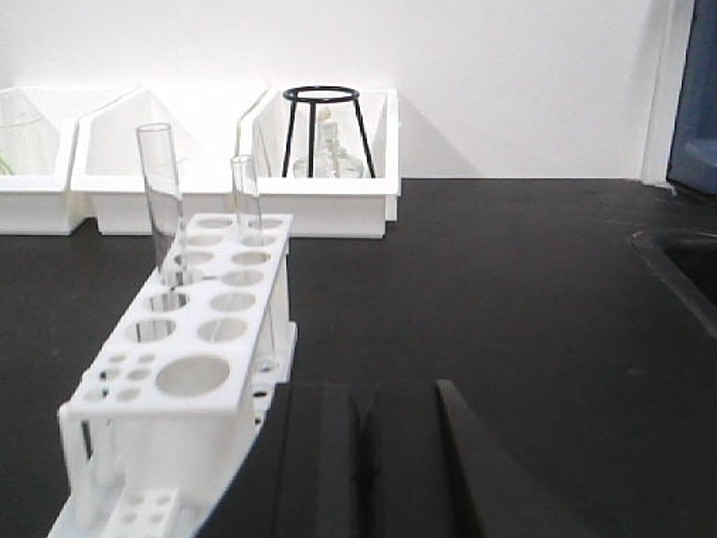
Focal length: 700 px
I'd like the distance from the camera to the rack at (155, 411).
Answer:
around 11.2 inches
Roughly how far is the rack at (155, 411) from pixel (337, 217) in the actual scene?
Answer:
around 16.6 inches
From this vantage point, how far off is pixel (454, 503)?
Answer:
around 3.4 inches
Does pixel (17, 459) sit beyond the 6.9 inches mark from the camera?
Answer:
yes
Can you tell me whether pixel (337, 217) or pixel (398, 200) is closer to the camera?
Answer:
pixel (337, 217)
